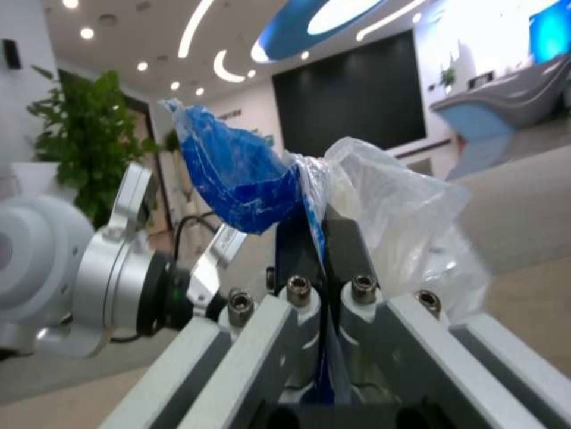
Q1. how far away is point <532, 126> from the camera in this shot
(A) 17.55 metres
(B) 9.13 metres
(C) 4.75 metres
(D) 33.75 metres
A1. (C)

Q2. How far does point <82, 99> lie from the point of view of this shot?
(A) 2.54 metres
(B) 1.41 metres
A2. (A)

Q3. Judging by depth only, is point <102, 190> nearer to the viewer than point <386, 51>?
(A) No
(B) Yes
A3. (B)

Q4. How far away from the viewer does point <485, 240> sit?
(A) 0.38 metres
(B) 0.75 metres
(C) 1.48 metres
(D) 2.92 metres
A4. (C)

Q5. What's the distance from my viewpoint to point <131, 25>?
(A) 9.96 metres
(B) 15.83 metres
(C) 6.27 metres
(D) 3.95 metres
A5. (D)

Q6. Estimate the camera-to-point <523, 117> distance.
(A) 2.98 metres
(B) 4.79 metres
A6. (B)

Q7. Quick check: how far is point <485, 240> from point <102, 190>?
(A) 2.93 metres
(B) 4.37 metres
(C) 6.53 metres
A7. (A)

